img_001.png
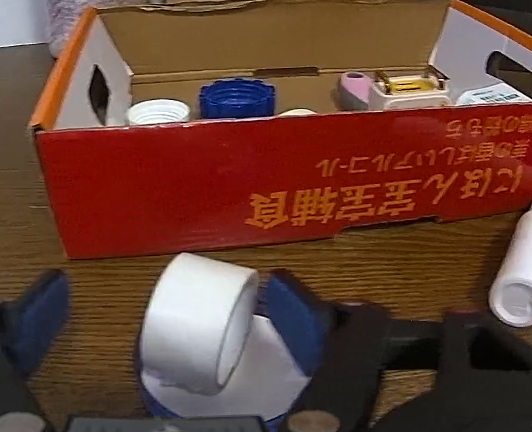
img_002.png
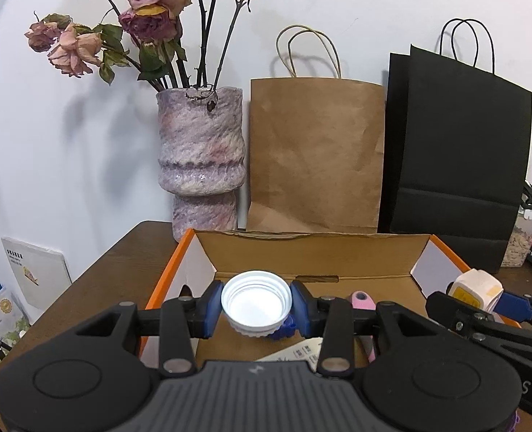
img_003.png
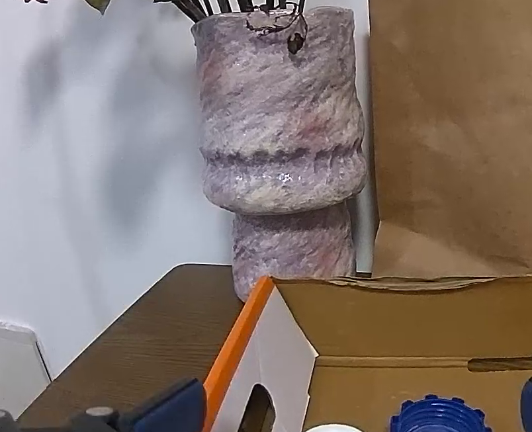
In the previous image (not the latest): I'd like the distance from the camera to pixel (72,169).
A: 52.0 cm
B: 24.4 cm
A: 52.0 cm
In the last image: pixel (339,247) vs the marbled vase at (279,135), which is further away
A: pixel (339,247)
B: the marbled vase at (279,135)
A: pixel (339,247)
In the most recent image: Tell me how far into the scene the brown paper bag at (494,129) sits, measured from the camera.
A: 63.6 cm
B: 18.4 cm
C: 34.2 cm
C: 34.2 cm
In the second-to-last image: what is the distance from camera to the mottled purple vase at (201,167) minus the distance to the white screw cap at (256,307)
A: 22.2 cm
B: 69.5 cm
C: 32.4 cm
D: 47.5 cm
A: 22.2 cm
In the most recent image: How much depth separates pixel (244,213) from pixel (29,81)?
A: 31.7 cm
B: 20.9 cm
B: 20.9 cm
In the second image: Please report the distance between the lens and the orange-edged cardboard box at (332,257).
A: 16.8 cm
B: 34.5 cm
B: 34.5 cm
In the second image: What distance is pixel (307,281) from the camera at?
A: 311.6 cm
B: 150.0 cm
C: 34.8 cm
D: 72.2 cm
C: 34.8 cm
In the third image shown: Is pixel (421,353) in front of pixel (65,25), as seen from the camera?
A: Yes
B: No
A: Yes
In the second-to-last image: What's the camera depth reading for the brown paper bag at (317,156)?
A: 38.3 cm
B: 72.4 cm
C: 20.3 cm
A: 38.3 cm
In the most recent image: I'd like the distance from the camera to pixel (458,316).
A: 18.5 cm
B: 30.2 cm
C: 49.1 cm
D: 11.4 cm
B: 30.2 cm
